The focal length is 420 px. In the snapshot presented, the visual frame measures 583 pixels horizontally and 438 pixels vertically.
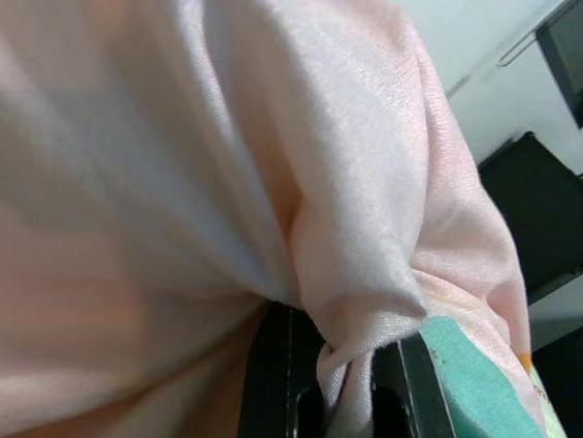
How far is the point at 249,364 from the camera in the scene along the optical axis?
7.5 cm

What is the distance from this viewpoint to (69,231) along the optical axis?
72 mm

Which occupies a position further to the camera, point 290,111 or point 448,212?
point 448,212

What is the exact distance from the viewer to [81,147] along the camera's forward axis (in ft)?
0.212

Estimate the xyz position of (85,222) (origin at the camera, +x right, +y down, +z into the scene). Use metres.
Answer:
(-0.034, 0.001, 0.071)

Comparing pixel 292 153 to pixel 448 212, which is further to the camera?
pixel 448 212

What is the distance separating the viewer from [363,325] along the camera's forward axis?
66mm

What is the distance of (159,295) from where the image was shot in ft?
0.259

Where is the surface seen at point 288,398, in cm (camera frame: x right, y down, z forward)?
(0.0, 2.7, 6.5)

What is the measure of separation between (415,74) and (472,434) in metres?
0.072

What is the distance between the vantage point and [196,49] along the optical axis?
6.2 centimetres

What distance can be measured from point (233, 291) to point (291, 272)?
1.4 cm

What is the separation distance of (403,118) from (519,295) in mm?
95

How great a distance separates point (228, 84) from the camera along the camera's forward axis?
2.60 inches

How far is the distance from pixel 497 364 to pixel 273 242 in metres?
0.075

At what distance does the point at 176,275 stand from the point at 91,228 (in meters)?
0.016

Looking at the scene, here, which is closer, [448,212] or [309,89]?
[309,89]

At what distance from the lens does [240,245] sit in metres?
0.072

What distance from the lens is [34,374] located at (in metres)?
0.076

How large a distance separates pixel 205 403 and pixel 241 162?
0.053 metres

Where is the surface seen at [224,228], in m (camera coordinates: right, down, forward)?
(-0.011, 0.002, 0.071)
